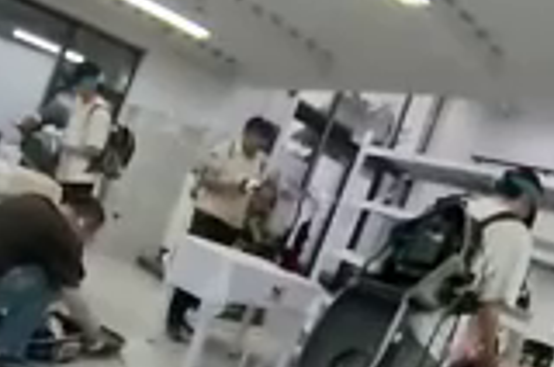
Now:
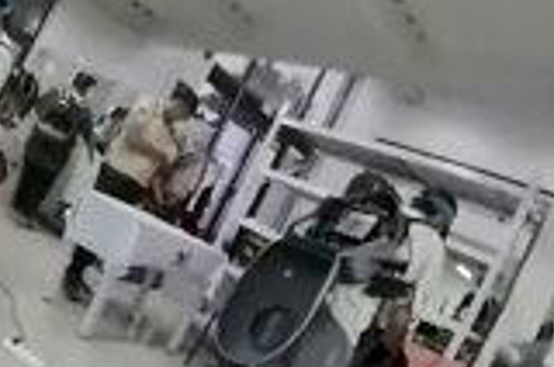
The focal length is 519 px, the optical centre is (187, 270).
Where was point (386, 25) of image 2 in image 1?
[457, 44]
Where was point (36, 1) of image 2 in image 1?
[124, 61]
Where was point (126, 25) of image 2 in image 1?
[211, 74]
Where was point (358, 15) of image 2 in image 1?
[428, 38]
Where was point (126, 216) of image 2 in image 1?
[218, 256]
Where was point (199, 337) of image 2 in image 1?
out of view
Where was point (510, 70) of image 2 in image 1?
out of view
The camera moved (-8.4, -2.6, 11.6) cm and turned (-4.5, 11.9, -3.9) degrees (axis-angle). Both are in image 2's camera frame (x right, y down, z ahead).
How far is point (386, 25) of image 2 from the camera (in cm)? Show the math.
In image 1: (457, 44)
Lens distortion: too large to triangulate
Depth ~ 344.1 cm
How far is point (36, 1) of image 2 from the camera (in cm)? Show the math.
In image 1: (124, 61)
Lens distortion: too large to triangulate
Depth ~ 457.5 cm
